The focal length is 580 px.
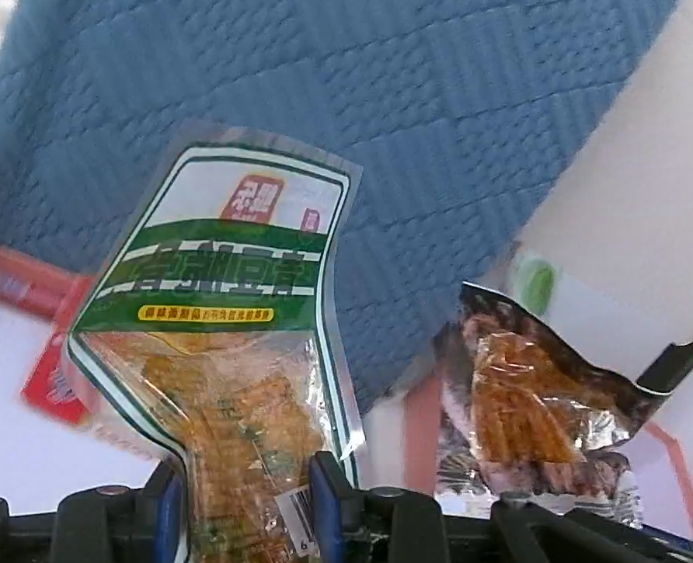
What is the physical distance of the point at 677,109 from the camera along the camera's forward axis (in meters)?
0.390

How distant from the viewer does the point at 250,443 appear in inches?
5.39

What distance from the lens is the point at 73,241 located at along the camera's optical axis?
36.8cm

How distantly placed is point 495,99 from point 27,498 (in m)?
0.354

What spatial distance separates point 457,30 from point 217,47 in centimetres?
12.7

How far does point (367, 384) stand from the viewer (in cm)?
47.5

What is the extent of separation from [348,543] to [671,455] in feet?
1.842

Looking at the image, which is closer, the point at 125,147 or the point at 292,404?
the point at 292,404

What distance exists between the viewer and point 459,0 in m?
0.278

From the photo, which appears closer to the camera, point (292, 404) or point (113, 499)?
point (113, 499)

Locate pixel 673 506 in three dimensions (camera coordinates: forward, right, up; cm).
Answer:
(48.9, 34.0, -21.0)

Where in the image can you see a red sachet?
(53, 389)

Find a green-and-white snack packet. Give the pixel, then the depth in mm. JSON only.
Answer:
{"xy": [229, 338], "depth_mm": 144}

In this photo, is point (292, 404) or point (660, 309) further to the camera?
point (660, 309)

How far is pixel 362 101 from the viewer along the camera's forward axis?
31.7 cm

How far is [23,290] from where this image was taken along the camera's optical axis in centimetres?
37.0

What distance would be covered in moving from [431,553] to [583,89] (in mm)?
304

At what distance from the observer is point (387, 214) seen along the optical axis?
0.365 m

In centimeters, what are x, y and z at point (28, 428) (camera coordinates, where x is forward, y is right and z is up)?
(31.7, -19.6, -8.9)
